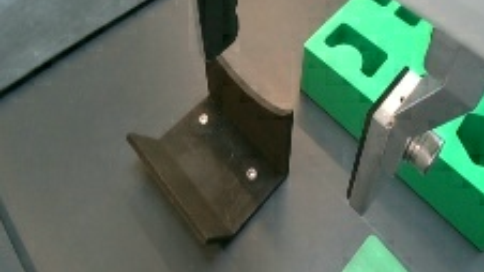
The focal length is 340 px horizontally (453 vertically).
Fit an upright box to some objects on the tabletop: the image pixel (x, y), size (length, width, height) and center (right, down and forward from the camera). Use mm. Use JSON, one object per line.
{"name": "black curved bracket", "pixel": [221, 161], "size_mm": [116, 104, 61], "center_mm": [-31, 18, 323]}

